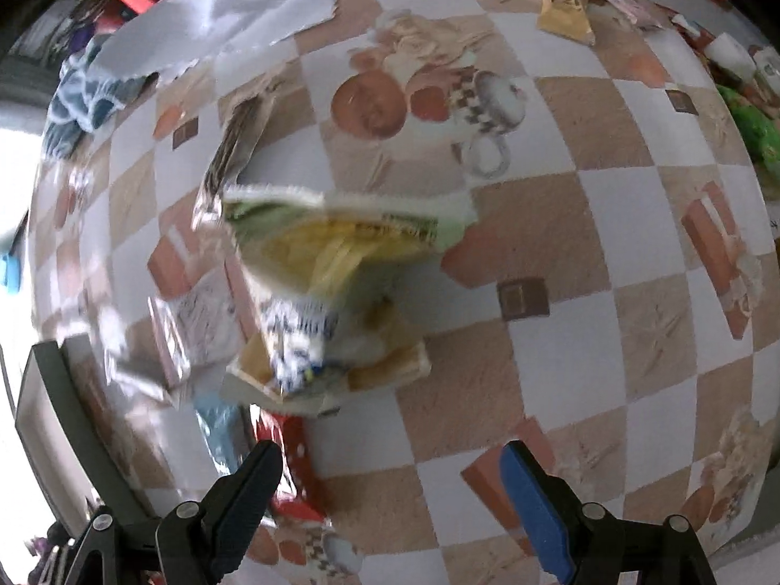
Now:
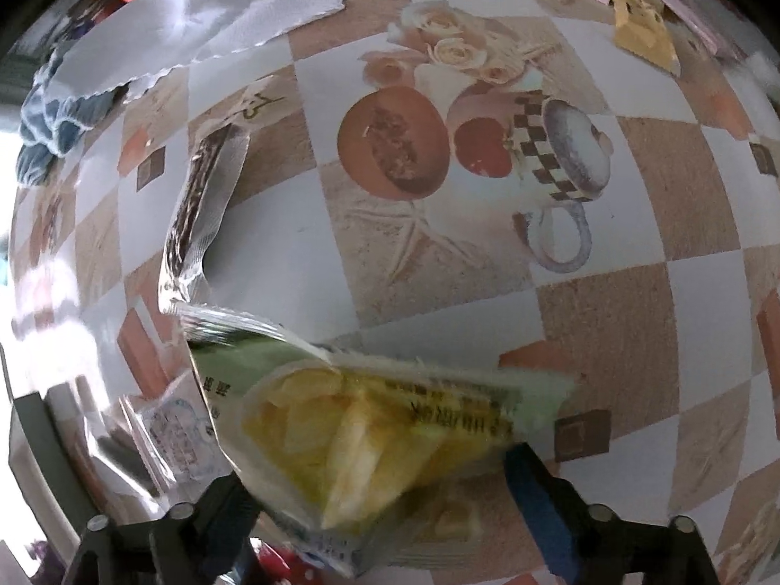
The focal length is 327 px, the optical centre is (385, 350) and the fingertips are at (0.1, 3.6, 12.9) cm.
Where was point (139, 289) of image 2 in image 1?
[172, 220]
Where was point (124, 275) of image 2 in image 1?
[159, 211]
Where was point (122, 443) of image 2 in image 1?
[139, 358]
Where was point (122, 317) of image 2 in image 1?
[154, 244]
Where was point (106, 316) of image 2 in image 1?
[138, 247]
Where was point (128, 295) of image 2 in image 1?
[162, 226]
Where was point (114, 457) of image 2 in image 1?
[131, 371]
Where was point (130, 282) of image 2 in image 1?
[164, 215]
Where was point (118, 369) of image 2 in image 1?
[146, 288]
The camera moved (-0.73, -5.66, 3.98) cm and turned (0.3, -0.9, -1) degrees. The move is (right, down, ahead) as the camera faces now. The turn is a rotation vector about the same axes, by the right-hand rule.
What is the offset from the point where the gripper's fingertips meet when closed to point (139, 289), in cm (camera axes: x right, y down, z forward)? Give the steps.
Same point in image 1: (172, 220)
Lens distortion: too large to triangulate
Depth ≈ 13.5 cm
Right of the camera ≈ -13.1 cm
Down from the camera ≈ -3.3 cm
From the fingertips = (right, down, depth) − fingertips = (-13.1, -3.3, 13.5) − (0.1, 3.6, 12.9) = (-13.2, -6.9, 0.6) cm
Between the fingers? no
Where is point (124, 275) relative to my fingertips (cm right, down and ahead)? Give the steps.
Same point in image 1: (159, 211)
Lens distortion: too large to triangulate
Depth ≈ 13.5 cm
Right of the camera ≈ -14.6 cm
Down from the camera ≈ -4.2 cm
From the fingertips = (right, down, depth) − fingertips = (-14.6, -4.2, 13.5) − (0.1, 3.6, 12.9) = (-14.7, -7.8, 0.6) cm
Between the fingers? no
